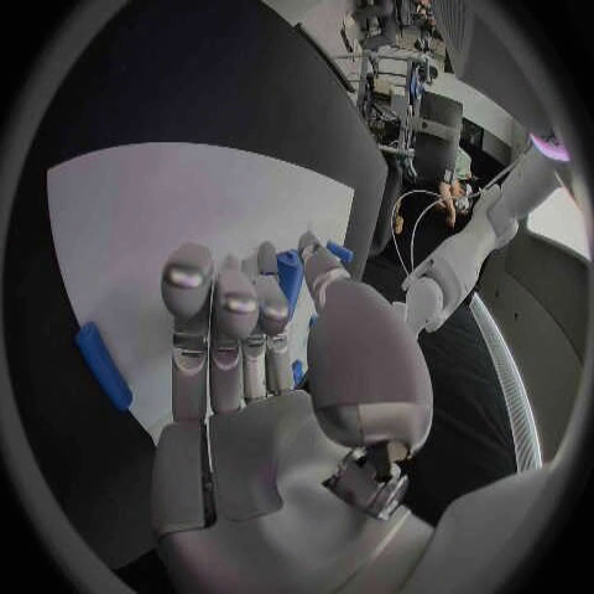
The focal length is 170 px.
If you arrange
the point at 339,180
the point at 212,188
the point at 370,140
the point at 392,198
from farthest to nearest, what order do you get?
the point at 392,198 → the point at 370,140 → the point at 339,180 → the point at 212,188

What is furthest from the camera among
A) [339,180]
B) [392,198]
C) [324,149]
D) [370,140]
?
[392,198]

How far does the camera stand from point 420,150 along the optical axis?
2.703 feet

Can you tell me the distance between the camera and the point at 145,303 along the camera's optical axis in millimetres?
83

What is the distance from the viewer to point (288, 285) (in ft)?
0.52

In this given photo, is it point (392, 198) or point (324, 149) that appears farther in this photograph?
point (392, 198)

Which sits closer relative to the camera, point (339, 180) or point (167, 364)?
point (167, 364)

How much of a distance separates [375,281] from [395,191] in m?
0.99

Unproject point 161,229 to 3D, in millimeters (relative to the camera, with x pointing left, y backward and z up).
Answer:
(79, -80, 33)

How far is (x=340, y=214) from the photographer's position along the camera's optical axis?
27.1 centimetres

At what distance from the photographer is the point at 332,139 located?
18.5 cm

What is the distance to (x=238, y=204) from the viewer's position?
11.7 cm

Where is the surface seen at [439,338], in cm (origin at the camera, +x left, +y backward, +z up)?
(-151.0, -128.8, -34.5)

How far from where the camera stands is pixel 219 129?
85 millimetres

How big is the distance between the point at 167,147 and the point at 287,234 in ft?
0.43

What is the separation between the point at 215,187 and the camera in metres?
0.10

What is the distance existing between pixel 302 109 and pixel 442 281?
369 mm

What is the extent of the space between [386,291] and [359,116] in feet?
6.11

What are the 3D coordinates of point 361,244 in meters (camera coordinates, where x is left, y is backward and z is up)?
(-0.222, -0.495, 0.133)

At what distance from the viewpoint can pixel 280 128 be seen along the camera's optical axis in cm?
12.2

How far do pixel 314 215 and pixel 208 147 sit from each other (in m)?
0.15

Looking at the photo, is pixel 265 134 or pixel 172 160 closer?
pixel 172 160

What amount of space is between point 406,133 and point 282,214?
4.584ft
